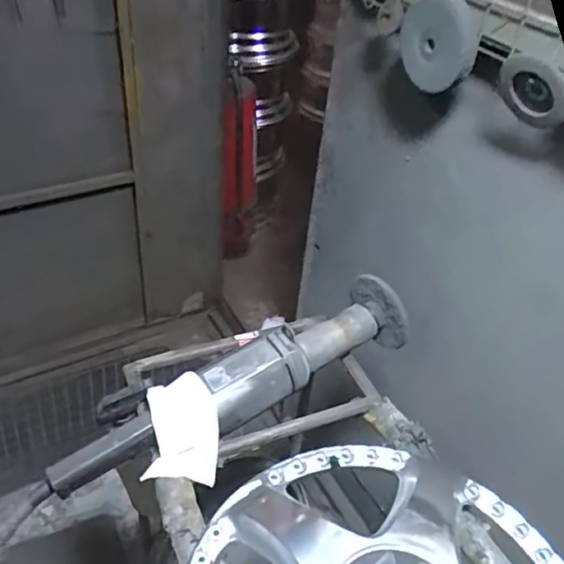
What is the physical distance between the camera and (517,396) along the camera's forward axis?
0.79 m

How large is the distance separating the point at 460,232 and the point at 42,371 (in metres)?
1.25

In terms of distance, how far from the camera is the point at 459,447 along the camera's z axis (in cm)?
84.3

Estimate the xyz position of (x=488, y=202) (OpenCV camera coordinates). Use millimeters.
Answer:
(292, -112, 810)

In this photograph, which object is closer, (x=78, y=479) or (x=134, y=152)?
(x=78, y=479)

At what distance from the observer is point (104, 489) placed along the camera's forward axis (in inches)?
52.58

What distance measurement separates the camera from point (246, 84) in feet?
5.12

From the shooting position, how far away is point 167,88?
140.4 cm

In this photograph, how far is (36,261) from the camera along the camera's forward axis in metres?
1.50

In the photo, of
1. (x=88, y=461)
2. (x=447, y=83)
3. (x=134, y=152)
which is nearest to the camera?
(x=88, y=461)

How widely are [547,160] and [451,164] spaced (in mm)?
155

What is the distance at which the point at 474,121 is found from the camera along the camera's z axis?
30.84 inches

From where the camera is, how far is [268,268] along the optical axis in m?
2.30

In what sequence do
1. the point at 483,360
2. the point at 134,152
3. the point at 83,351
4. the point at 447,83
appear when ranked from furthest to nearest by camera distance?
the point at 83,351 → the point at 134,152 → the point at 483,360 → the point at 447,83

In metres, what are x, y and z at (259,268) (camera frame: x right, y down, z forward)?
(-0.094, -0.056, 2.295)

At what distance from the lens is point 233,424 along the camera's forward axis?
28.80 inches

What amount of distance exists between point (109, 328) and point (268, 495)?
3.707 feet

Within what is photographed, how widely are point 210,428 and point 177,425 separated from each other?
40 millimetres

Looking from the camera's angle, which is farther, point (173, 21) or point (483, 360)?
point (173, 21)

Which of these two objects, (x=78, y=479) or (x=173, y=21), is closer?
(x=78, y=479)

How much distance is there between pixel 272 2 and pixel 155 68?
560 mm

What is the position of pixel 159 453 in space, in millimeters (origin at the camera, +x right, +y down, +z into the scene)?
(-147, 206, 673)

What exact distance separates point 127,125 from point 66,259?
0.40 metres
